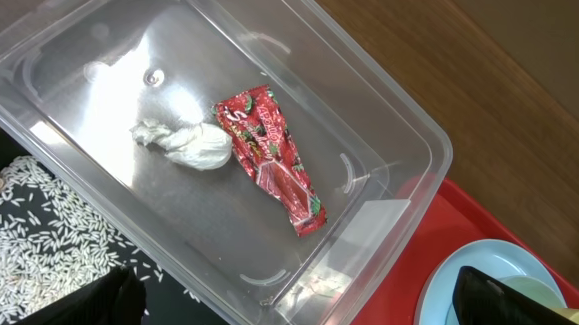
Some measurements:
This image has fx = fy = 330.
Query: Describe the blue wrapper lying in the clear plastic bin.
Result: The wrapper in the bin is red rather than blue, with some green in its printed design.
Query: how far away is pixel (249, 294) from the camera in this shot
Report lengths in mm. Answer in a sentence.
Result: The distance from the camera to pixel (249, 294) is 266 mm.
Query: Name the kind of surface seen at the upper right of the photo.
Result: A brown wood-grain surface
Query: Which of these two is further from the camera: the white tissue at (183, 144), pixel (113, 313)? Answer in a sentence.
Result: Of the pair the white tissue at (183, 144) and pixel (113, 313), the one farther out is the white tissue at (183, 144).
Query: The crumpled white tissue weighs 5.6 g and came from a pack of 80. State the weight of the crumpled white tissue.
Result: The crumpled white tissue weighs 5.6 g.
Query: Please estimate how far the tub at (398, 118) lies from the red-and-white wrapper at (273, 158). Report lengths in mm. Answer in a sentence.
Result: The distance separating the tub at (398, 118) and the red-and-white wrapper at (273, 158) is roughly 109 mm.
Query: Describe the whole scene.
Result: A clear plastic bin holds a crumpled white tissue and a shiny red wrapper. Scattered white grains lie on a dark surface at the lower left, and pale blue and green dishes sit on a red surface at the lower right. Brown wood grain is visible at the upper right.
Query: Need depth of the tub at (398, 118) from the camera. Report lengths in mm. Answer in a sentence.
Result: The distance between the camera and the tub at (398, 118) comes out to 240 mm.
